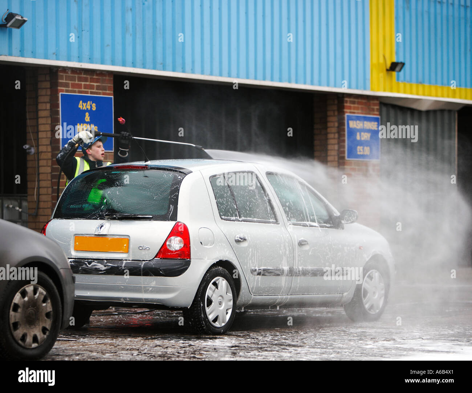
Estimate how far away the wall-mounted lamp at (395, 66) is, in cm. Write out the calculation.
Opposite edges: (386, 69), (404, 63)
Actual span ≈ 36.8 cm
Span in pixels = √((404 − 386)² + (69 − 63)²) = 19 px
Focal length ≈ 850 px
Distance = focal length × actual span / span in pixels = 850 × 36.8 / 19 = 1646.3 cm
